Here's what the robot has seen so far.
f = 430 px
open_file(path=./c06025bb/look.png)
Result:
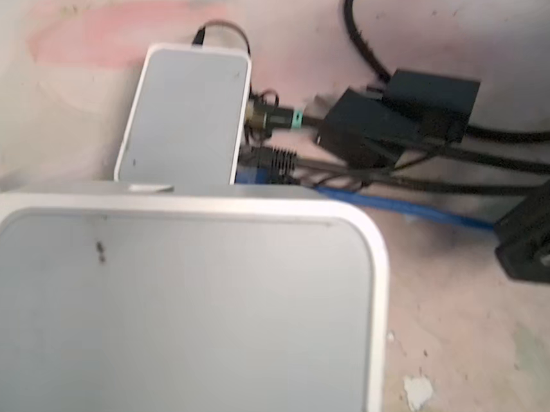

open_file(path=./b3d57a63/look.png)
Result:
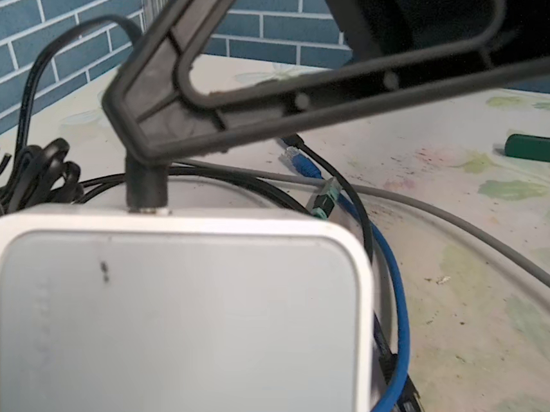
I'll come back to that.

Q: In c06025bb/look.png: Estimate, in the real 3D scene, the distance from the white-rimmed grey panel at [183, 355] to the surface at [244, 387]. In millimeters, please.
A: Just about 11 millimetres.
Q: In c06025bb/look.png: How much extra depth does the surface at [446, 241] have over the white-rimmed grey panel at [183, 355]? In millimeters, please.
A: 217 millimetres.
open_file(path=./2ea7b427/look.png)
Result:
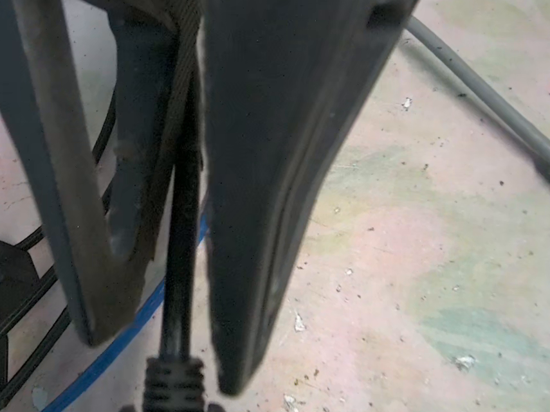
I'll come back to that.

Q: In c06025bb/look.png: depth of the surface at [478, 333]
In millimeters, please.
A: Depth: 264 millimetres.
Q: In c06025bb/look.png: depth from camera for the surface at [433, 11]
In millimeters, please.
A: Approximately 394 millimetres.
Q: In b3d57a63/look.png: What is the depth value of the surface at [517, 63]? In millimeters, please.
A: The camera is 83 millimetres from the surface at [517, 63].
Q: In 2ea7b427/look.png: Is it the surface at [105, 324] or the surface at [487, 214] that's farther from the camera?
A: The surface at [487, 214], by depth.
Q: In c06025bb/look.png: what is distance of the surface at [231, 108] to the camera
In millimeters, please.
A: Depth: 261 millimetres.
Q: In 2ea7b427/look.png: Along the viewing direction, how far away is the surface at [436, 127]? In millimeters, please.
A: I'd say 230 millimetres.
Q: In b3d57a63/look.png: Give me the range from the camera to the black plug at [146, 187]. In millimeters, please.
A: Roughly 77 millimetres.
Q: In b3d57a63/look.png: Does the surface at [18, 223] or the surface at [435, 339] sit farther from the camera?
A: It's the surface at [435, 339].
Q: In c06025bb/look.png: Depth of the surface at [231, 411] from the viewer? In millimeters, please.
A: It's roughly 73 millimetres from the lens.
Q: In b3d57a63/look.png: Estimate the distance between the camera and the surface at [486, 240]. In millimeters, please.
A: I'd estimate 349 millimetres.
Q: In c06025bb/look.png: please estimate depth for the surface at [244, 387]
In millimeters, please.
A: 73 millimetres, roughly.
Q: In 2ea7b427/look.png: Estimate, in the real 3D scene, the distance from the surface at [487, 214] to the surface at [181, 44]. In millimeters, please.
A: Around 167 millimetres, point to point.
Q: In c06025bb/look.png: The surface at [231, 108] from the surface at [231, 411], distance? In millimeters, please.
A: roughly 208 millimetres
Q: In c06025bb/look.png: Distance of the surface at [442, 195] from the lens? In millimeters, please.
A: I'd say 304 millimetres.
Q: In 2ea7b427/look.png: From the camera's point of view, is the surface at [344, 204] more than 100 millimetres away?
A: yep
